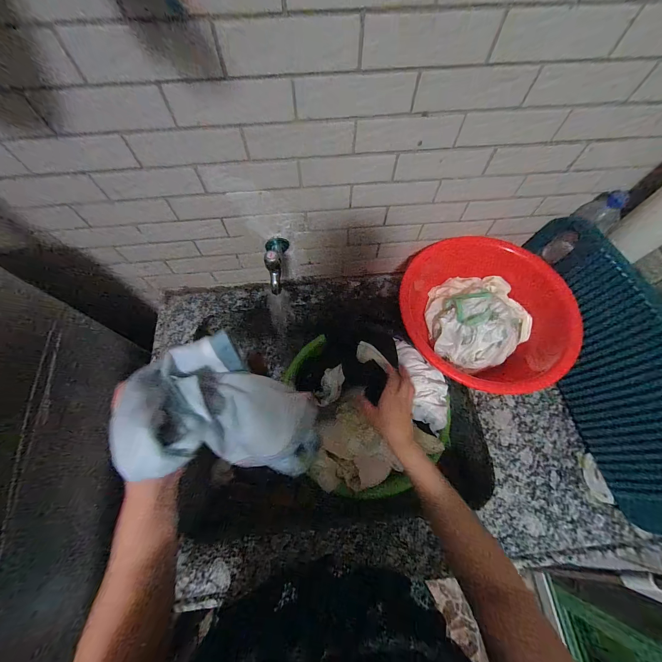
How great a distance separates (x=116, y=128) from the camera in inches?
14.52

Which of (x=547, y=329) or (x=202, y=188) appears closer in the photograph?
(x=202, y=188)

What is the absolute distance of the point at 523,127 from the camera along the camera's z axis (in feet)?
1.347

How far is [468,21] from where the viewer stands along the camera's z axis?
0.300 m

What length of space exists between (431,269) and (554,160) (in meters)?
0.269

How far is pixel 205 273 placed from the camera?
25.64 inches

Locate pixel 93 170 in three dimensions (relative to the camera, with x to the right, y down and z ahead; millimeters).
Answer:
(-346, -233, 418)

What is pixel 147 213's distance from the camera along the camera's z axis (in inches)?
19.29

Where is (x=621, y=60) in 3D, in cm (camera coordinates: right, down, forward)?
(35.2, -32.7, 34.8)

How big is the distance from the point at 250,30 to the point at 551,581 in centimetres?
174.9

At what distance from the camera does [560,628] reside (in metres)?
1.043

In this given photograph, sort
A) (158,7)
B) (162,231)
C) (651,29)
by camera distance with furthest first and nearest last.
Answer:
(162,231)
(651,29)
(158,7)

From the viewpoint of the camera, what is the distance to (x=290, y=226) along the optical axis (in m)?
0.549

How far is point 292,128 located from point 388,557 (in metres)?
0.671

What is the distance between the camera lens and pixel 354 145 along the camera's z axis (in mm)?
408

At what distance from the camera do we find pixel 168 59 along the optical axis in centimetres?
30.7

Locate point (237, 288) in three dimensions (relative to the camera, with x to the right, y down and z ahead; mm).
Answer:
(-228, -104, 704)

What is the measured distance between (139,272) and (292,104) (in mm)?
502

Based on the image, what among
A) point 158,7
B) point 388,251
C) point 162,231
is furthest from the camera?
point 388,251

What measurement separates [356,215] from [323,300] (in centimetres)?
23.1

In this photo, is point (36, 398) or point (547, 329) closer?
point (36, 398)

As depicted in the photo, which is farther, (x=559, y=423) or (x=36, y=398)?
(x=559, y=423)

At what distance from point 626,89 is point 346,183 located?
383 mm
